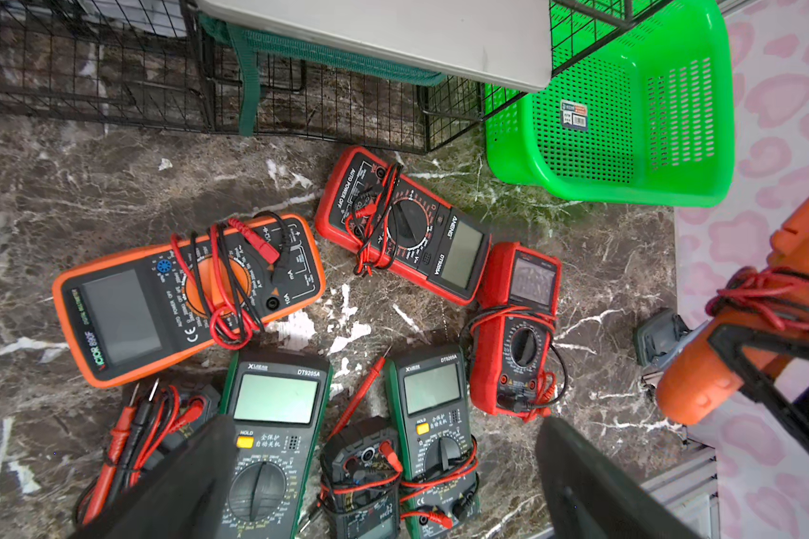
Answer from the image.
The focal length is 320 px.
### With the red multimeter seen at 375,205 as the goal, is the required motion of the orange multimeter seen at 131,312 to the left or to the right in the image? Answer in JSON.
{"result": "right"}

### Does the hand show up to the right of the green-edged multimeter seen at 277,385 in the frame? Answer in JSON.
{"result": true}

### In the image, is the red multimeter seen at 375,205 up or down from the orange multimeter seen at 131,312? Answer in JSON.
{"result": "up"}

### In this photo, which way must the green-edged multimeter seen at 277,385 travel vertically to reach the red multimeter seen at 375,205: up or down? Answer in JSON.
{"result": "up"}

